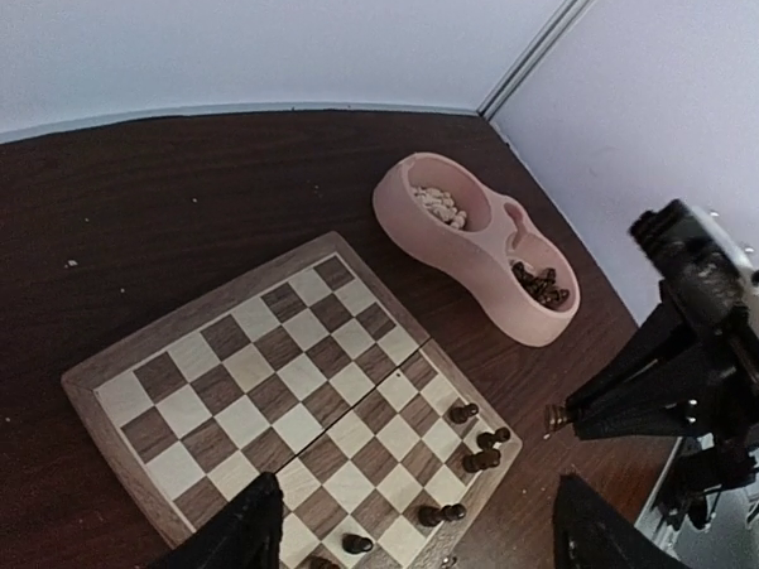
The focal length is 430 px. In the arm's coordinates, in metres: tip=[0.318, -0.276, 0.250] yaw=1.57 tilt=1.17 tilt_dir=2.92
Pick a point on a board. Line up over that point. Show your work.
Board: pixel (254, 367)
Going straight down, the gripper lands at: (264, 537)
Offset right in the image ~ -0.032 m
Offset up in the image ~ 0.122 m
Image right, in the arm's axes = (cos(yaw), sin(yaw)) = (cos(1.57), sin(1.57)) = (0.001, 1.000)
Image up, in the arm's axes = (-sin(yaw), cos(yaw)) = (-1.000, 0.001)
Move = offset right * image right + offset up * image up = -0.032 * (0.001, 1.000) + 0.122 * (-1.000, 0.001) = (-0.122, -0.032) m
New position = tip + move = (0.318, -0.276) + (-0.122, -0.032) = (0.196, -0.308) m
Distance to move = sqrt((-0.122)**2 + (-0.032)**2) = 0.126 m
Already lined up (within 0.02 m)? 0.126 >= 0.02, so no
